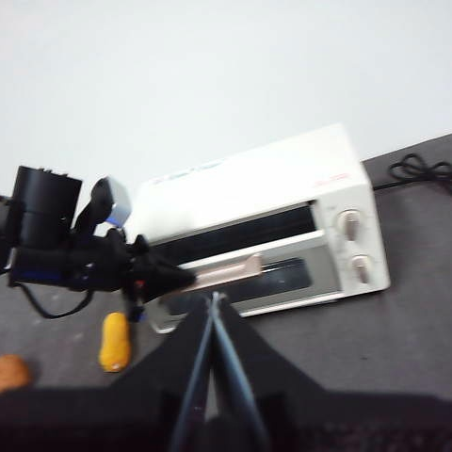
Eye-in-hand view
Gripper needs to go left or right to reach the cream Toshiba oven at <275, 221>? Right
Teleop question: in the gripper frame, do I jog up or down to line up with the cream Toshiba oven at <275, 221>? Down
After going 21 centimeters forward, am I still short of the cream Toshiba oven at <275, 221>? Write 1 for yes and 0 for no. 1
